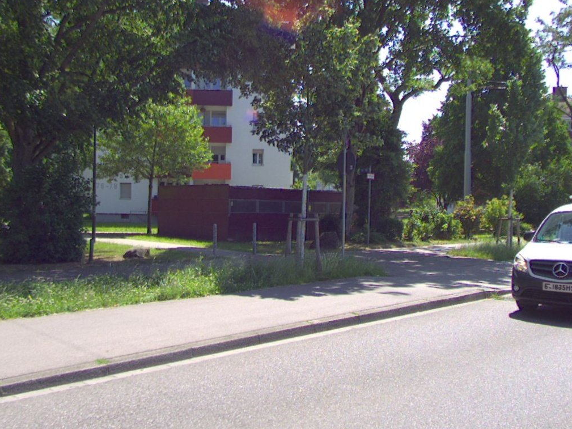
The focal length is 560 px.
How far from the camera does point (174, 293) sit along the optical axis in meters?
8.78

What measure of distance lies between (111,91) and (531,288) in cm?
944

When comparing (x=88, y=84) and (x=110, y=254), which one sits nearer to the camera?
(x=88, y=84)

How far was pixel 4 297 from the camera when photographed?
709 centimetres

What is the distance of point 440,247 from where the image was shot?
71.3 feet

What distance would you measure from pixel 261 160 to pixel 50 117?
30770 mm

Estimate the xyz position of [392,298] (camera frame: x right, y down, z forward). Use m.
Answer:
(1.70, 1.32, 9.50)

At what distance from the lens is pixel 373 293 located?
9892 mm

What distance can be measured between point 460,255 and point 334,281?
8419 mm

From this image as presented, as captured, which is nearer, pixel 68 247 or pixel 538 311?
pixel 538 311

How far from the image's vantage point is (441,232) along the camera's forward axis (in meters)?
25.6

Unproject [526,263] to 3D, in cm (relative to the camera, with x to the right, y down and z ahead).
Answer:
(374, 73, 941)

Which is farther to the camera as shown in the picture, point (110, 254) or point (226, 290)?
point (110, 254)

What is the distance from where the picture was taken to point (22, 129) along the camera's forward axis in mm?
12803

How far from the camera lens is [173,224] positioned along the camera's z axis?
2454 centimetres

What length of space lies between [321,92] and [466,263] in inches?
282

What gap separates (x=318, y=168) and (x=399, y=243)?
1324cm

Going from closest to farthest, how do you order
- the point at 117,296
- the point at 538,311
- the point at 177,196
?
the point at 117,296 → the point at 538,311 → the point at 177,196

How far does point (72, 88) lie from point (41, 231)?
332 cm

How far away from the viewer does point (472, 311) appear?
921 cm

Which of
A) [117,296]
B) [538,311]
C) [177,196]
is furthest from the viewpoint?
[177,196]

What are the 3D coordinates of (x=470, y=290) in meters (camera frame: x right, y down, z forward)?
(3.31, 1.33, 10.79)

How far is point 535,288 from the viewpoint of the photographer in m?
9.01
